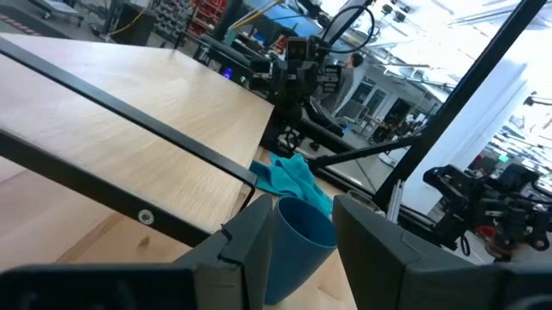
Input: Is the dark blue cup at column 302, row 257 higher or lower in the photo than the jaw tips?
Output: In the photo, the dark blue cup at column 302, row 257 appears lower than the jaw tips.
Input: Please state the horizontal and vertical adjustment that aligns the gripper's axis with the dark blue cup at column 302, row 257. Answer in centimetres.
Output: It's 1.2 centimetres right and 12.5 centimetres down in the gripper's frame.
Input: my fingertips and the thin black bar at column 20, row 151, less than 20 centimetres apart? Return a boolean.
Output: True
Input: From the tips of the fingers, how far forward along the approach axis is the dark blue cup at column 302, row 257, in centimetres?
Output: Roughly 12.2 centimetres ahead of the tips.
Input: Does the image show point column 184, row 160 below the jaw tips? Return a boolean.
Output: False.
